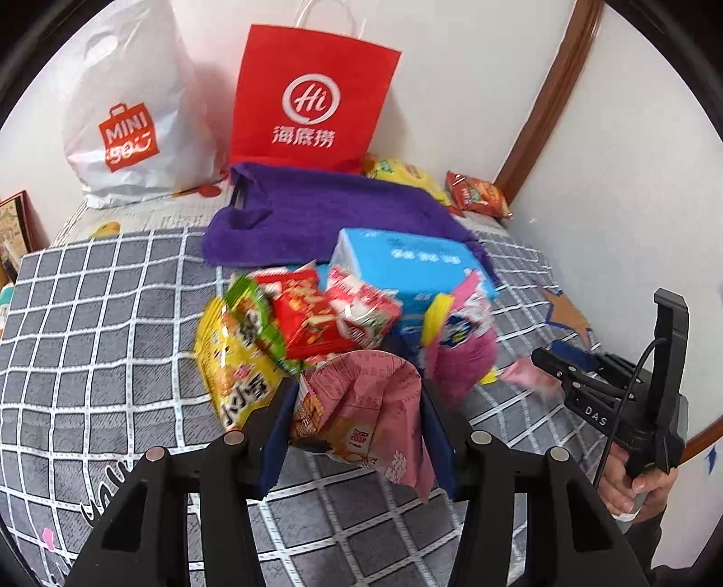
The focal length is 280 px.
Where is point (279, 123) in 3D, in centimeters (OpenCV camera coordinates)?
(-11.6, -28.9, 33.8)

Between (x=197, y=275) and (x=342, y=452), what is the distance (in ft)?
0.753

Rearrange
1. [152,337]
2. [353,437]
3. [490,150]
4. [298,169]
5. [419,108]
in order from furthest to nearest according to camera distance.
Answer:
1. [490,150]
2. [419,108]
3. [298,169]
4. [152,337]
5. [353,437]

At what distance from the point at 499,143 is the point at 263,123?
597mm

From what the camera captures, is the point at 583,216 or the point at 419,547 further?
the point at 583,216

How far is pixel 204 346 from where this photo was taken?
0.535 feet

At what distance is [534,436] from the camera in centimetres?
22.3

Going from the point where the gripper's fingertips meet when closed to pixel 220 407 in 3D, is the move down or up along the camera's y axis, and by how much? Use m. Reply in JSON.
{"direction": "down", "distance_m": 0.022}

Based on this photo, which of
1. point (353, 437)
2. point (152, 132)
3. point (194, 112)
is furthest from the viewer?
point (194, 112)

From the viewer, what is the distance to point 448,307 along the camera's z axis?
0.595 feet

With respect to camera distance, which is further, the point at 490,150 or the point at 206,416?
the point at 490,150

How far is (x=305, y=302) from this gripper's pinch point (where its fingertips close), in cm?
7.8

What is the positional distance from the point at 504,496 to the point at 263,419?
7.4 centimetres

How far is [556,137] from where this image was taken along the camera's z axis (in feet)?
1.552

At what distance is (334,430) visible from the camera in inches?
3.79

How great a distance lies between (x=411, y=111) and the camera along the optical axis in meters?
0.465

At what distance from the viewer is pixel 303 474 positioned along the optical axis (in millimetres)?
154

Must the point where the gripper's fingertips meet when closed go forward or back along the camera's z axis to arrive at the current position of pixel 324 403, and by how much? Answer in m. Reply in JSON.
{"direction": "back", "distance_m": 0.034}

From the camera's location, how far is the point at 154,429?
141 mm

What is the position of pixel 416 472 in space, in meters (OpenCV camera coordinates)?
(0.024, 0.063, 0.095)

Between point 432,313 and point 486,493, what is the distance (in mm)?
149

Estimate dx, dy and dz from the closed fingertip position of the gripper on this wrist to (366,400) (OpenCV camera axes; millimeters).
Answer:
(4, -3, -31)

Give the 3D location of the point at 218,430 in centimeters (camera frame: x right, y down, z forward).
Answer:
(-9.1, 7.7, 15.6)

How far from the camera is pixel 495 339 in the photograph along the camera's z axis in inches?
7.26

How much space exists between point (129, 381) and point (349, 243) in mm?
222

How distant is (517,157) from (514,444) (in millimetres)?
726
